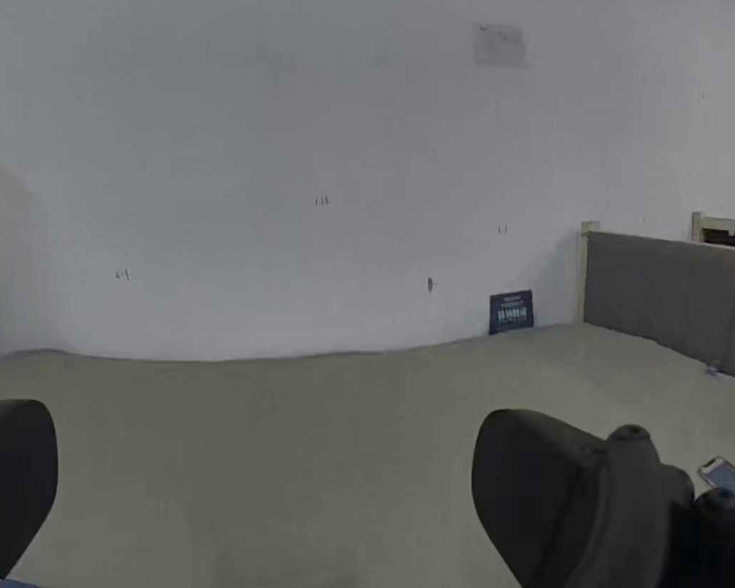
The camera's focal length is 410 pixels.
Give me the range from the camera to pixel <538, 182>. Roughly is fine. 1338 mm.
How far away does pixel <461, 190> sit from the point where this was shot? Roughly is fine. 1277 mm.
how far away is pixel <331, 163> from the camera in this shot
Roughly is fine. 1163 mm.
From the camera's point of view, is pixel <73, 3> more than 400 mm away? Yes.
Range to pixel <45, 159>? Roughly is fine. 951 mm.
